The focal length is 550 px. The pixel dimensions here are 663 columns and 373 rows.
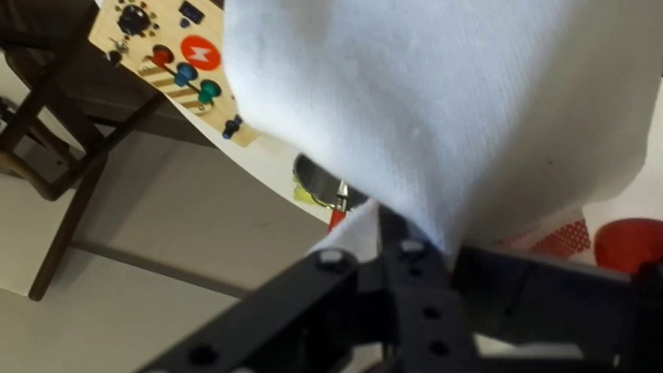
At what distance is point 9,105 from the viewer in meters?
1.328

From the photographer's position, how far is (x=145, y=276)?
161.4cm

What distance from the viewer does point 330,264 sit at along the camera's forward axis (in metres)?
0.120

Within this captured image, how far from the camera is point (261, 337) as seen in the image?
0.098 meters

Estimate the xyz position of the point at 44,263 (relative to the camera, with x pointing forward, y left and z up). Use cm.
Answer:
(144.6, 76.3, -20.4)

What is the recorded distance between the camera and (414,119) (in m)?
0.143

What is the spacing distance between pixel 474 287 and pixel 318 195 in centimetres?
45.3

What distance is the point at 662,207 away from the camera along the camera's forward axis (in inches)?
20.29

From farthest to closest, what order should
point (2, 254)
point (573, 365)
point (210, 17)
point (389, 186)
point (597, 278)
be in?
1. point (2, 254)
2. point (210, 17)
3. point (389, 186)
4. point (597, 278)
5. point (573, 365)

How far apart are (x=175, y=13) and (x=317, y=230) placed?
1304mm

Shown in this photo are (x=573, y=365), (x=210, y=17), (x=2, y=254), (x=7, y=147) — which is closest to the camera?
(x=573, y=365)

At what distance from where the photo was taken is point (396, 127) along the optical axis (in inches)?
5.62

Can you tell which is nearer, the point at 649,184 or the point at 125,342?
the point at 649,184

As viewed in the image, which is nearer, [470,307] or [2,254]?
[470,307]

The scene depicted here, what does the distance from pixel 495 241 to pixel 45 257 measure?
154.1 centimetres

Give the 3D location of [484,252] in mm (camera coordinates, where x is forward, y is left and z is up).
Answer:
(128, -35, -15)

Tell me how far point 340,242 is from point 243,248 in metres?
1.584

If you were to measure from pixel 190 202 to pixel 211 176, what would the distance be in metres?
0.120

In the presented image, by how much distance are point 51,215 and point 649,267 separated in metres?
1.600

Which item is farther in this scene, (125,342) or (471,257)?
(125,342)

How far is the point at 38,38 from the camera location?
56.49 inches

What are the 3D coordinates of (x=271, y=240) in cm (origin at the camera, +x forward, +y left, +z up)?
(171.1, 18.7, -16.6)

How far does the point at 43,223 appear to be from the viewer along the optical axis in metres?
1.474
